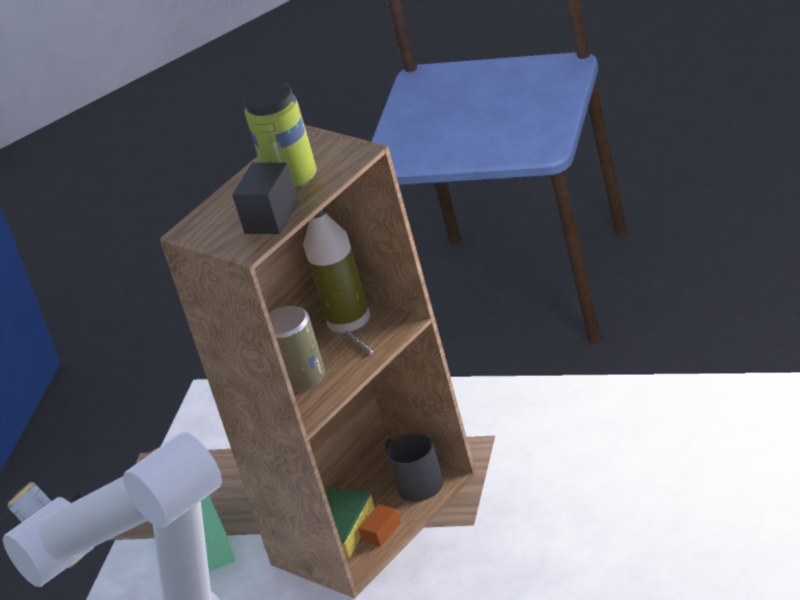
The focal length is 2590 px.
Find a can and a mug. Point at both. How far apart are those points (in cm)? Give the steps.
Can: pixel (297, 347), depth ≈ 377.3 cm
Mug: pixel (414, 467), depth ≈ 400.7 cm
Difference across the image ≈ 25.6 cm
Depth difference = 400.7 - 377.3 = 23.4 cm
Total distance = √(difference across the image² + depth difference²) = √(25.6² + 23.4²) = 34.7 cm
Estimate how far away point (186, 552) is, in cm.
346.1
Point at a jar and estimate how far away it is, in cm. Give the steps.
Location: (279, 129)
Edges: (254, 143), (304, 128)
Size in pixels = √((304 - 254)² + (143 - 128)²) = 52 px
Physical size ≈ 7.4 cm
Depth = focal length × physical size / size in pixels = 2590 × 7.4 / 52 = 368.6 cm
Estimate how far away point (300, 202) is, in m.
3.65
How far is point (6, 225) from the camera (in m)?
5.54
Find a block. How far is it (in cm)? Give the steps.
Location: (265, 198)
Edges: (265, 162), (265, 233)
Size in pixels = 233 - 162 = 71 px
Physical size ≈ 10.1 cm
Depth = focal length × physical size / size in pixels = 2590 × 10.1 / 71 = 368.4 cm
